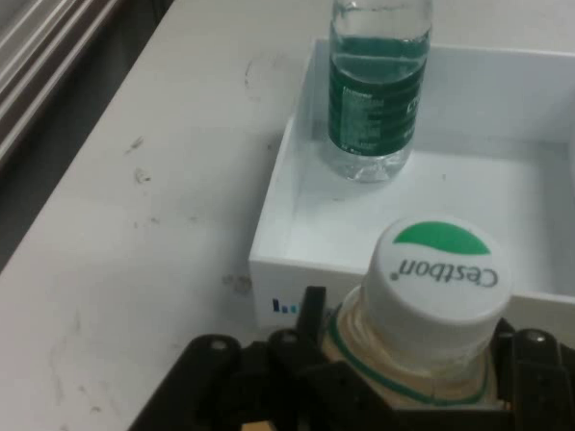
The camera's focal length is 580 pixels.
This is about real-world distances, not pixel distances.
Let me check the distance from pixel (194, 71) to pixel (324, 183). Roughly 18.1 cm
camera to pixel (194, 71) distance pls Roughly 51.5 cm
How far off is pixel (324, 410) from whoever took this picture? Roughly 10.3 cm
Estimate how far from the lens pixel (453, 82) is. Roughly 40.6 cm
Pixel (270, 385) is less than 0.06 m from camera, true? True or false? False
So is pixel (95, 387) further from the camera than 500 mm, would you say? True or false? False
